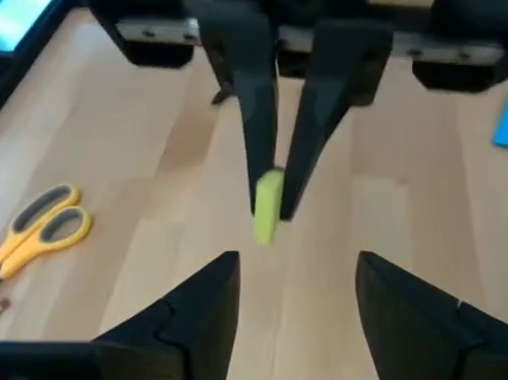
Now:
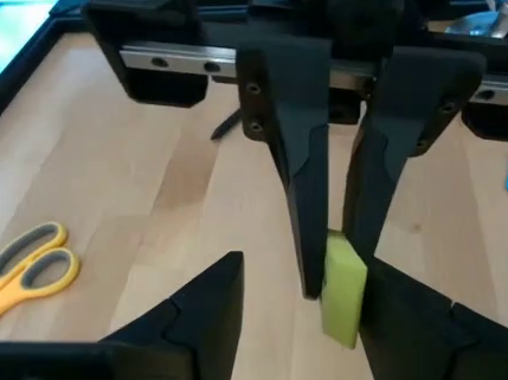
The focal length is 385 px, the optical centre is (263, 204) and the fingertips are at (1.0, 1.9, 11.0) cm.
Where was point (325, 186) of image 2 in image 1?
[273, 133]
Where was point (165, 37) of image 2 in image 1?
[152, 10]
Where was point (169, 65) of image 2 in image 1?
[156, 35]
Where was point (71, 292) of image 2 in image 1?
[85, 244]
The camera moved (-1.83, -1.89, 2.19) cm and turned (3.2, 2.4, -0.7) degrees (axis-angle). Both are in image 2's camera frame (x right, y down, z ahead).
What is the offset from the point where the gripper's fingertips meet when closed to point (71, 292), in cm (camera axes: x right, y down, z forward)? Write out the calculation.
Match in image 1: (85, 244)
Lens distortion: small
Without the rotation = (85, 244) rotated by (-3.2, -2.4, 0.7) degrees = (63, 265)
Disparity in y = 265 - 292 = -27 px
Pixels from centre = 265 - 204 = 61 px
Depth = (focal length * move down - pixels from centre * move ahead) / disparity = (385 * (-1.89) - 61 * 2.19) / (-27) = (-727.65 - 133.59) / (-27) = -861.24 / (-27) = 31.9 cm
Right of the camera: about -16.1 cm
Down from the camera: about 7.4 cm
From the fingertips = (right, down, depth) - fingertips = (-16.1, 7.4, 31.9) - (1.0, 1.9, 11.0) = (-17.1, 5.5, 20.9) cm
Would closing now pinch that exact spot? no
